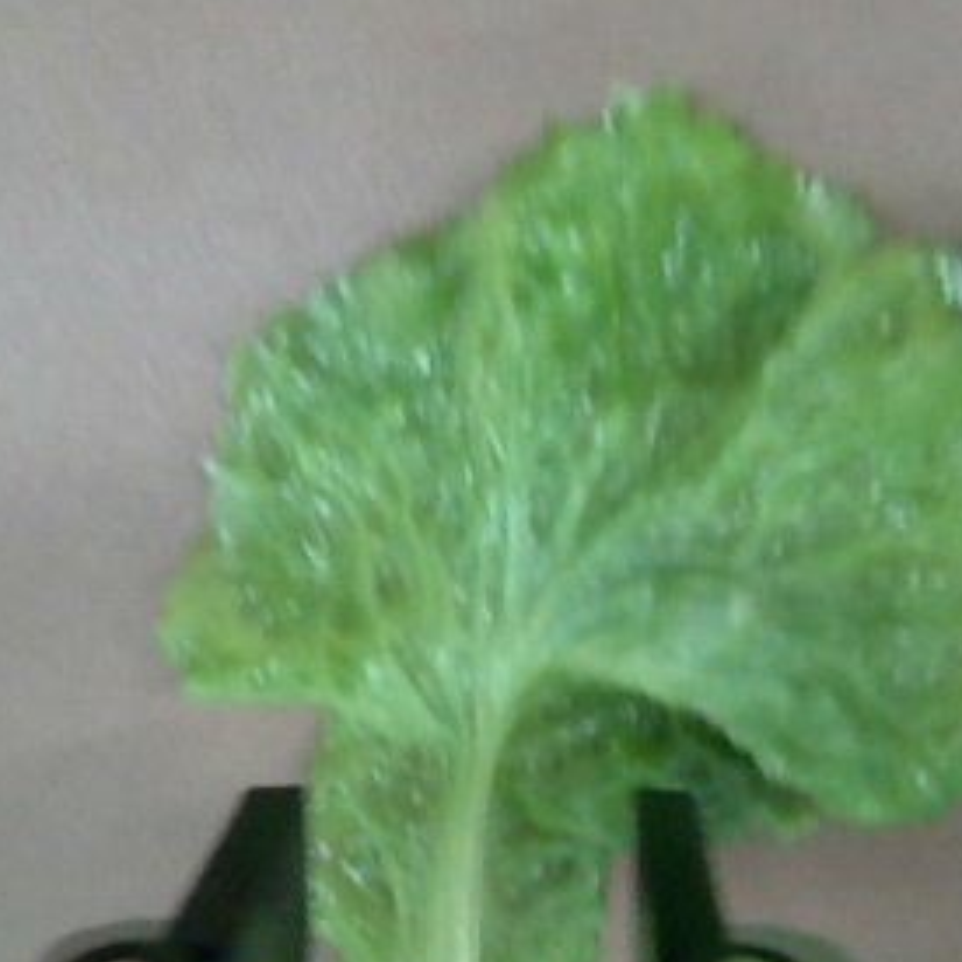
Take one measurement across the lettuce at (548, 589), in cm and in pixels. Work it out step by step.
Real span ~ 10.6 cm
Edges: (298, 301), (755, 827)
Span in the image = sqrt((755 - 298)**2 + (827 - 301)**2) = 697 px
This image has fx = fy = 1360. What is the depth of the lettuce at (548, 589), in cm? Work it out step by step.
Depth = focal length * real span / span in the image = 1360 * 10.6 / 697 = 20.7 cm
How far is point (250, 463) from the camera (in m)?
0.209
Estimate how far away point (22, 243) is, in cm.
21.2
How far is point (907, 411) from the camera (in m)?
0.183
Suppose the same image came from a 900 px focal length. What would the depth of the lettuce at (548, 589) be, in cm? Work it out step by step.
Depth = focal length * real span / span in the image = 900 * 10.6 / 697 = 13.7 cm
